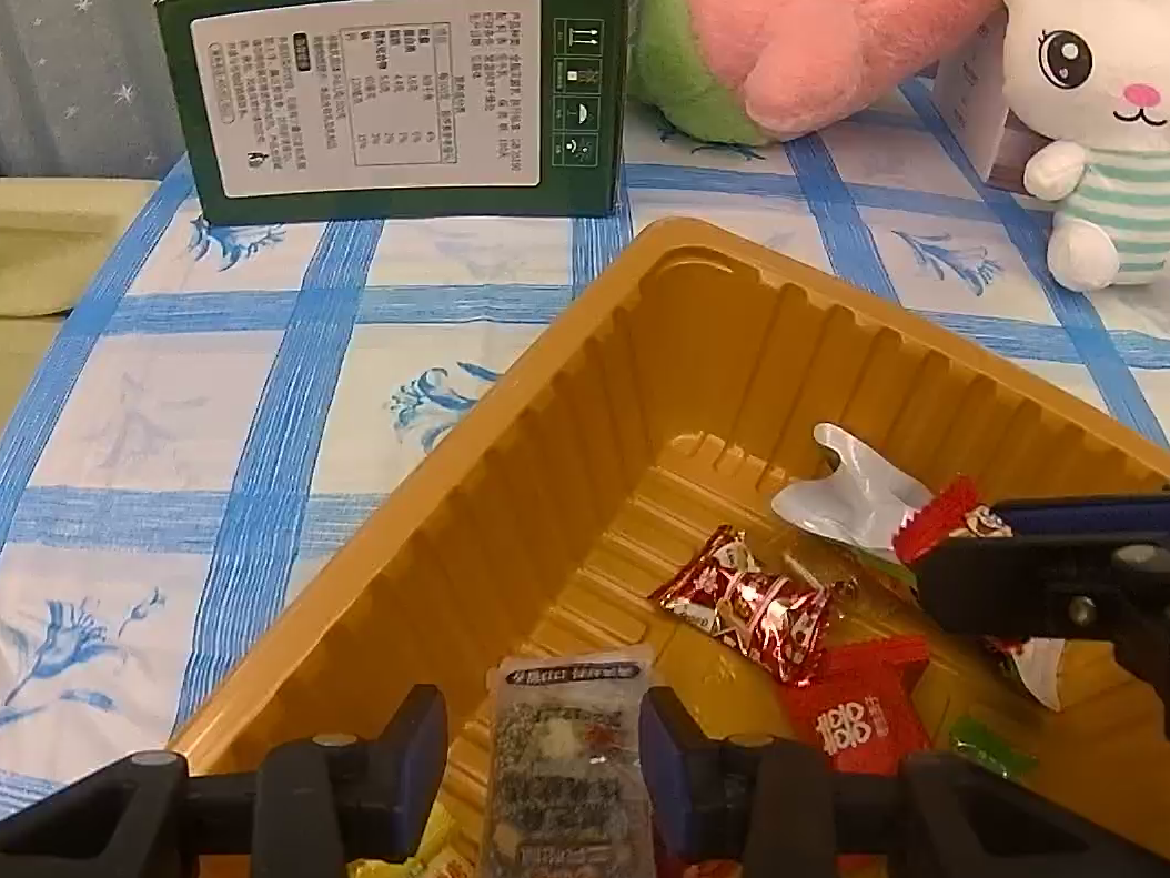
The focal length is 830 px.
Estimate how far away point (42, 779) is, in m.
0.207
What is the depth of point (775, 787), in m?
0.088
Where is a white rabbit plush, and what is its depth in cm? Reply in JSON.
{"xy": [1107, 68], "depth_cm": 28.2}
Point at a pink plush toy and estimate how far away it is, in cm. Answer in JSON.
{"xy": [774, 22], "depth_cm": 34.3}
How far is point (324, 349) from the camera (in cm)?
31.7
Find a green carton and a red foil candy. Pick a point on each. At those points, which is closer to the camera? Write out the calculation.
Green carton: pixel (397, 48), depth ≈ 30.7 cm
Red foil candy: pixel (774, 619), depth ≈ 22.8 cm
Depths: 22.8 < 30.7
Closer to the camera: red foil candy
